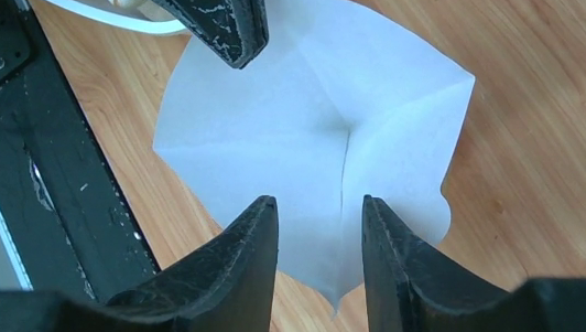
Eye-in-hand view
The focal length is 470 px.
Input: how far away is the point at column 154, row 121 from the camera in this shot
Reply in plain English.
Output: Maybe 42.6 cm.
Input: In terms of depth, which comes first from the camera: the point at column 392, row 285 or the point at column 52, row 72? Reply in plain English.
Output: The point at column 392, row 285 is closer.
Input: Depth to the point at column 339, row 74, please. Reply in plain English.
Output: The depth is 16.4 cm.
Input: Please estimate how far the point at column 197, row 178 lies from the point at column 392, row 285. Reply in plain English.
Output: My estimate is 10.2 cm.
